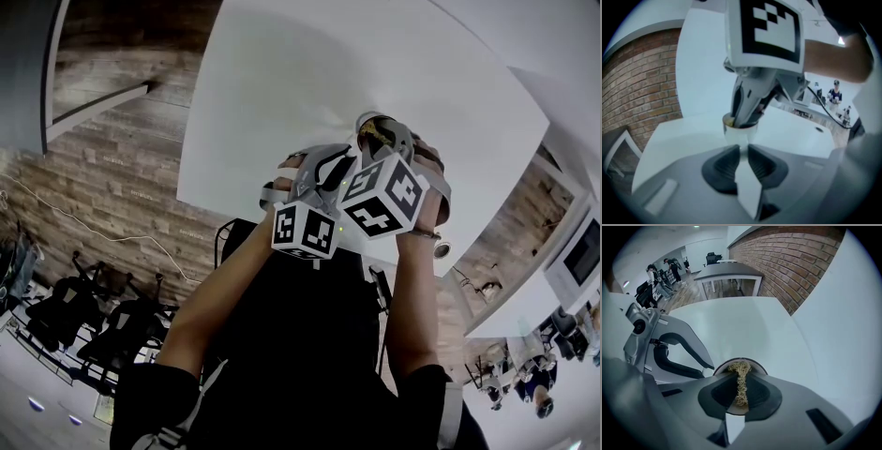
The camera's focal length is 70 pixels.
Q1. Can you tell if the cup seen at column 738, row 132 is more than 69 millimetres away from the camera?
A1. yep

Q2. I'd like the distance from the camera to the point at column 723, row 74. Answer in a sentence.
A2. The range from the camera to the point at column 723, row 74 is 353 millimetres.

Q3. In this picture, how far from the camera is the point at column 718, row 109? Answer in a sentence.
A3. Measured from the camera, the point at column 718, row 109 is 416 millimetres away.

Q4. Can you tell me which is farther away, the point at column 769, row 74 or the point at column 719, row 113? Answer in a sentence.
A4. Out of the point at column 769, row 74 and the point at column 719, row 113, the one further from the camera is the point at column 719, row 113.

